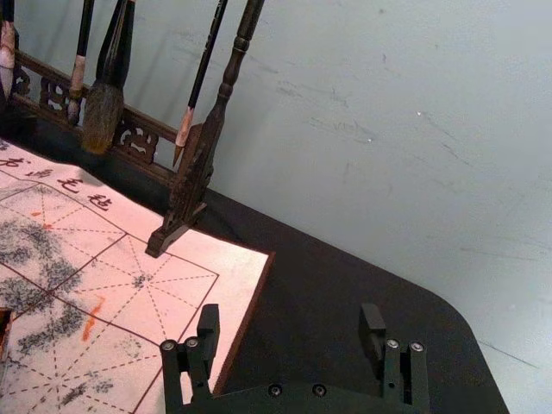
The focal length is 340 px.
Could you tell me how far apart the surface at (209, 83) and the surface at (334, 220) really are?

Roughly 24.3 centimetres.

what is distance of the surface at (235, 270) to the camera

Roughly 34.6 centimetres.

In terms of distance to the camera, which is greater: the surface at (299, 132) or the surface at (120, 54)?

The surface at (299, 132) is further away.

